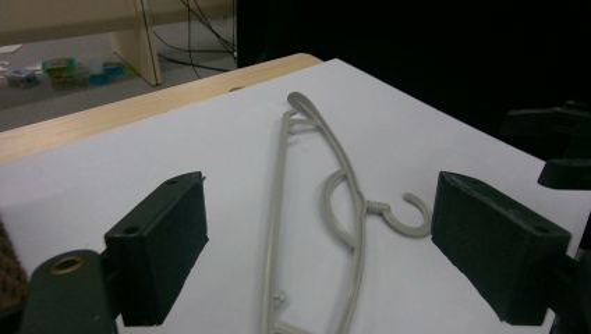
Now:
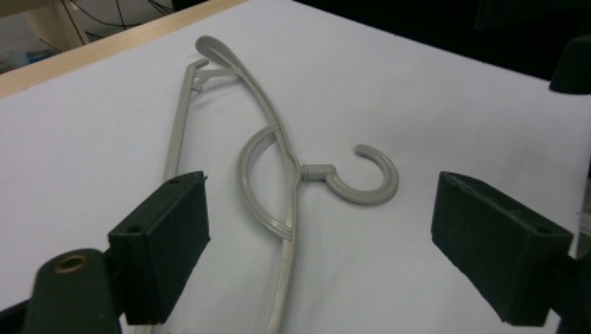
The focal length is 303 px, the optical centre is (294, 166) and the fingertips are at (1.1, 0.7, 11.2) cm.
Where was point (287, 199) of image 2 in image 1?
[356, 222]
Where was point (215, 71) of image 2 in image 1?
[301, 120]
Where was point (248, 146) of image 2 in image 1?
[330, 179]
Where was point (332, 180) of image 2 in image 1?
[387, 215]
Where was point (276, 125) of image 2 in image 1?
[348, 169]
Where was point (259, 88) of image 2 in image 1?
[335, 138]
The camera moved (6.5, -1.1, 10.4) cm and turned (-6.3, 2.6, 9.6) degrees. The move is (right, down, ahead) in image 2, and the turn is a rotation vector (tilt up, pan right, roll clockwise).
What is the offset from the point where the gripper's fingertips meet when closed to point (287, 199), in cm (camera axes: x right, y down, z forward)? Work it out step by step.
In image 1: (356, 222)
Lens distortion: small
With the camera's turn undone = (356, 222) rotated by (6.3, -2.6, -9.6) degrees = (347, 178)
Shift in x = 347 - 287 = 60 px
Pixels from centre = 347 - 294 = 53 px
Depth = (focal length × move right - pixels from centre × move ahead) / shift = (303 × 6.5 - 53 × 10.4) / 60 = (1969.5 - 551.2) / 60 = 1418.3 / 60 = 23.6 cm
Right of the camera = (x - centre x) × depth / focal length = (287 - 294) × 23.6 / 303 = -0.5 cm
Down from the camera = (y - centre y) × depth / focal length = (199 - 166) × 23.6 / 303 = 2.6 cm
Offset = (right, down, depth) - fingertips = (-0.5, 2.6, 23.6) - (1.1, 0.7, 11.2) = (-1.6, 1.9, 12.4) cm
Between the fingers? no
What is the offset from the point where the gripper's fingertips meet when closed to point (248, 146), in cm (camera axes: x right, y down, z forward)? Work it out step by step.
In image 1: (330, 179)
Lens distortion: small
With the camera's turn undone = (330, 179) rotated by (6.3, -2.6, -9.6) degrees = (315, 141)
Shift in x = 315 - 248 = 67 px
Pixels from centre = 315 - 294 = 21 px
Depth = (focal length × move right - pixels from centre × move ahead) / shift = (303 × 6.5 - 21 × 10.4) / 67 = (1969.5 - 218.4) / 67 = 1751.1 / 67 = 26.1 cm
Right of the camera = (x - centre x) × depth / focal length = (248 - 294) × 26.1 / 303 = -4.0 cm
Down from the camera = (y - centre y) × depth / focal length = (146 - 166) × 26.1 / 303 = -1.7 cm
Offset = (right, down, depth) - fingertips = (-4.0, -1.7, 26.1) - (1.1, 0.7, 11.2) = (-5.1, -2.4, 14.9) cm
Between the fingers? no
